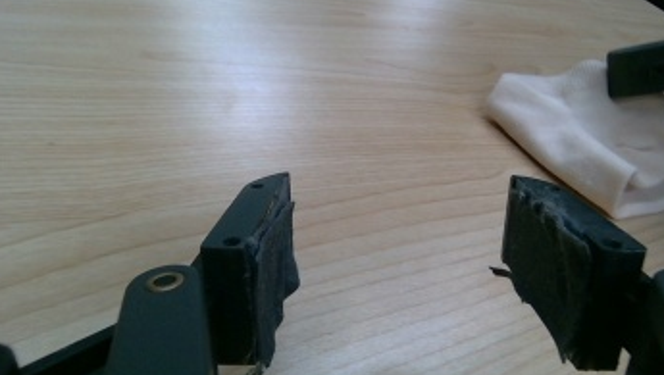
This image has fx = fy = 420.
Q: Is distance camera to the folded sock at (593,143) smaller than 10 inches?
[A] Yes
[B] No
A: A
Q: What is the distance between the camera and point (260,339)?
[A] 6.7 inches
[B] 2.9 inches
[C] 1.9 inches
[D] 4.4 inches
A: B
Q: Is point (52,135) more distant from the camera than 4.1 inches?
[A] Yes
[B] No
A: A
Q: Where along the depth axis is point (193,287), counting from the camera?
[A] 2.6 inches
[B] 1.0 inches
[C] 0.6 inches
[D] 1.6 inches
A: A
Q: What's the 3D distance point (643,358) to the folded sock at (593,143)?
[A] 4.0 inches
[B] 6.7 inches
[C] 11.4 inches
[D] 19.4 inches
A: B
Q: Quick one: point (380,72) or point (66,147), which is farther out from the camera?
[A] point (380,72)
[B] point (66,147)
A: A
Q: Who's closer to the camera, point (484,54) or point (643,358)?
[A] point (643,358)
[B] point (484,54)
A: A
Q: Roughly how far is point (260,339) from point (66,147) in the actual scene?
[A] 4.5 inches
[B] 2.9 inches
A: A
